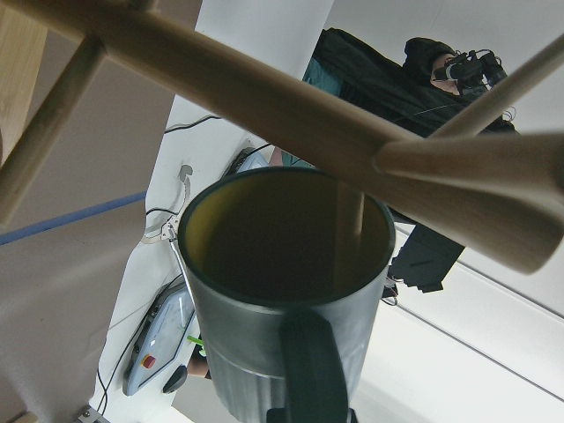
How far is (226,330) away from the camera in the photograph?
0.129 meters

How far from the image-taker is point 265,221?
0.181 m

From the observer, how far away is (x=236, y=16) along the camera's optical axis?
0.656 m

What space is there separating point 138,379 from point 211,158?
1.879 feet

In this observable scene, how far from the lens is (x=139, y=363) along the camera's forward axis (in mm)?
948

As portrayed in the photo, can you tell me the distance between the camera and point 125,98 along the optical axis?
1.191 feet

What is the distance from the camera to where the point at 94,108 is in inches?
13.28

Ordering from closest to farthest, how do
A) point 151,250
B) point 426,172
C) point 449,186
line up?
1. point 426,172
2. point 449,186
3. point 151,250

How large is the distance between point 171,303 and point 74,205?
0.623 meters

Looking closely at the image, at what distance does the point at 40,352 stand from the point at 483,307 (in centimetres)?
235.0

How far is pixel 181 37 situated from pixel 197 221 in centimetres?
6.8

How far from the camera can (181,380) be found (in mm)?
1391

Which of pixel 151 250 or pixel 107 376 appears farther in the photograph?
pixel 107 376

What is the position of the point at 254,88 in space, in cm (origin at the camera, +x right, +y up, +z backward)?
(-1.0, 4.3, -14.0)

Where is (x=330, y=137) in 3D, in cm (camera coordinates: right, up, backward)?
(1.6, 2.5, -13.4)

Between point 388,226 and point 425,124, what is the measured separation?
1.253 m

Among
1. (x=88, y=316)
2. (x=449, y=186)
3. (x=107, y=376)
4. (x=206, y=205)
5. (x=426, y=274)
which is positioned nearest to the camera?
(x=449, y=186)

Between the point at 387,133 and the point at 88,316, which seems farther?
the point at 88,316

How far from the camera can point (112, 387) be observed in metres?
0.942

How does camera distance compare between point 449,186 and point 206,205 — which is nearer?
point 449,186

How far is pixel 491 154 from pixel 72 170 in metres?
0.354

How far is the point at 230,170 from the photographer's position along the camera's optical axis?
94.0 cm

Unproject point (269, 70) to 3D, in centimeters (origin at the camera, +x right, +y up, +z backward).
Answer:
(-0.5, 5.0, -14.4)
